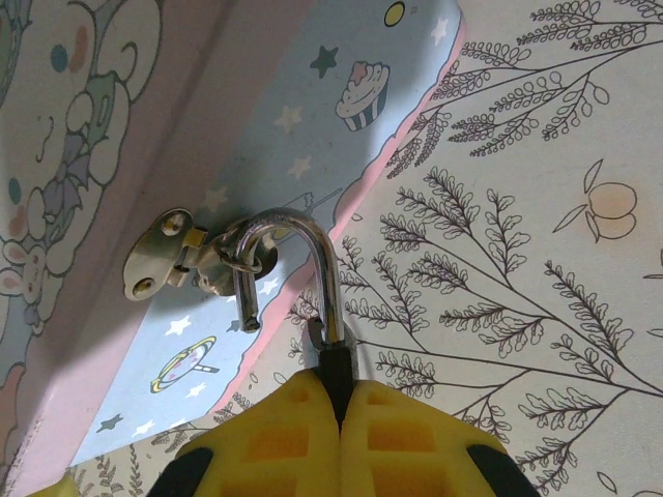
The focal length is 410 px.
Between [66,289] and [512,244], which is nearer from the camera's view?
[66,289]

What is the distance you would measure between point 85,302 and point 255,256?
0.036m

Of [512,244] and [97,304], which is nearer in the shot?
[97,304]

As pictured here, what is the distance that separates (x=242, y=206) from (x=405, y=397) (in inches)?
2.16

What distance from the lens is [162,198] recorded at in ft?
0.247

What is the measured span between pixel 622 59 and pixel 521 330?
0.227ft

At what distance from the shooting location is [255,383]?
0.499 ft

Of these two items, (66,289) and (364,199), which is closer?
(66,289)

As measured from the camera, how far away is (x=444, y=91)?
0.117 metres

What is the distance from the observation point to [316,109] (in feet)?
0.304

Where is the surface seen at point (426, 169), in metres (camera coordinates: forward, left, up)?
(0.119, -0.027, 0.023)

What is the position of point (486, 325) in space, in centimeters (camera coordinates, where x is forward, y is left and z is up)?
(10.8, -4.1, -2.1)

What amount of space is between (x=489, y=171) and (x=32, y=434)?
128 mm

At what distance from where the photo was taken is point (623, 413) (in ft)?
0.300

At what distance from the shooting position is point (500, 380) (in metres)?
0.106

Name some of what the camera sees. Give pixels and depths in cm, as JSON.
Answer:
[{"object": "padlock", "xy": [334, 362], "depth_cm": 8.8}, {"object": "pastel cartoon-printed tin box", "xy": [155, 135], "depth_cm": 6.7}, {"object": "metal hasp", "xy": [166, 254], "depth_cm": 8.3}]

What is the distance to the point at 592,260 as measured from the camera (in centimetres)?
9.6

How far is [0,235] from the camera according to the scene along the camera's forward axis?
9.8cm
